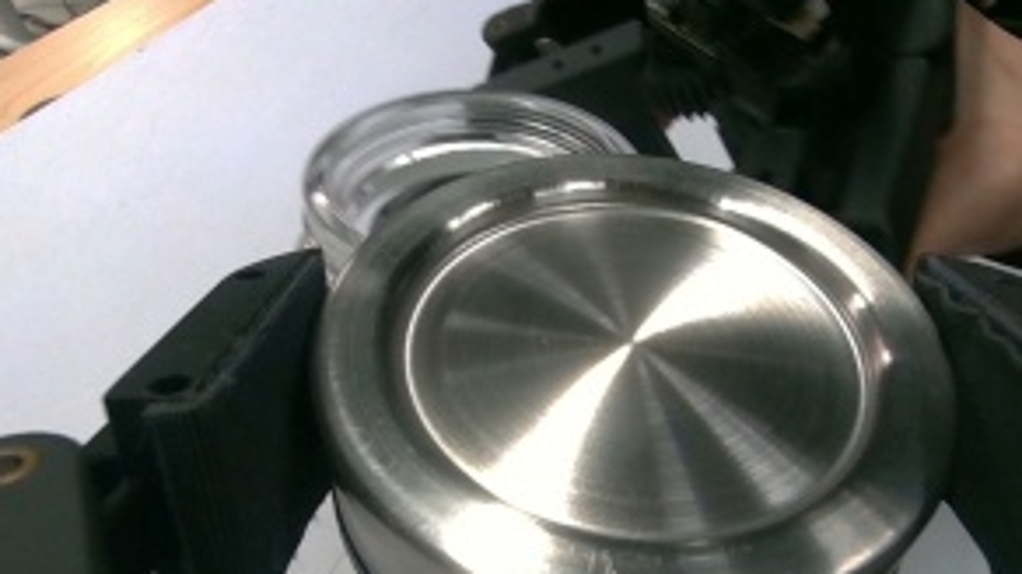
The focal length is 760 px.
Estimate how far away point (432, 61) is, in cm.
44.5
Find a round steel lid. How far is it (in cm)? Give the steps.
Position in the image: (635, 386)
Endpoints: (330, 435), (950, 435)
Apparent span = 950 − 330 = 620 px
Real span ≈ 7.0 cm
Distance from the camera = focal length × real span / apparent span = 760 × 7.0 / 620 = 8.6 cm
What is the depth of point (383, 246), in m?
0.10
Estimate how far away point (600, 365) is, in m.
0.09
